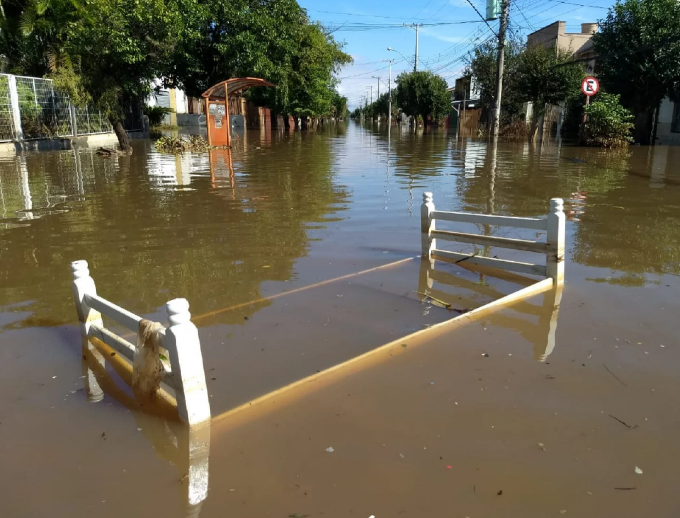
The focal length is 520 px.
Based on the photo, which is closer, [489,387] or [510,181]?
[489,387]

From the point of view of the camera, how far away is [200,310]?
455 centimetres

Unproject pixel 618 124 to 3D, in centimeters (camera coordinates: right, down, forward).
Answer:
(1084, -523, 2036)

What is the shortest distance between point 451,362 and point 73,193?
29.3 feet

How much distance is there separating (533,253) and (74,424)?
5315 mm

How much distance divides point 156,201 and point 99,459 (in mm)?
7200

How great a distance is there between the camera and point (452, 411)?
295cm

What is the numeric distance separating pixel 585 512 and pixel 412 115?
170 ft

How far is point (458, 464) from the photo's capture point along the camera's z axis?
2.50 m

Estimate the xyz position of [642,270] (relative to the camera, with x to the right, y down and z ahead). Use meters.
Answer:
(3.12, 0.12, 5.40)

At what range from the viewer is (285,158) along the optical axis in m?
17.1

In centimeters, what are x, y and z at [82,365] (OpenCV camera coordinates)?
(-177, 73, 359)

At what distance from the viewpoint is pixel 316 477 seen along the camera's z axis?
8.01 ft

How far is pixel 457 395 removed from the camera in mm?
3111

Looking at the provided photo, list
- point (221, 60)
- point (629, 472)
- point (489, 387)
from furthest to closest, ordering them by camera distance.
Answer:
point (221, 60), point (489, 387), point (629, 472)

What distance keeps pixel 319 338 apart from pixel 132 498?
1.88 m

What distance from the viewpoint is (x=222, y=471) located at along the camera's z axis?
2.49m

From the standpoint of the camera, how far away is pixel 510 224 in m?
4.92

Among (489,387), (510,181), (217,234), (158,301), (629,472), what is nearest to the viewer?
(629,472)

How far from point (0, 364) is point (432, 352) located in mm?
2991

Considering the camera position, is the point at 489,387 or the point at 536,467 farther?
the point at 489,387

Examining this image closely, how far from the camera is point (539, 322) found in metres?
4.14

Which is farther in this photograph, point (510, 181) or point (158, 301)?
point (510, 181)
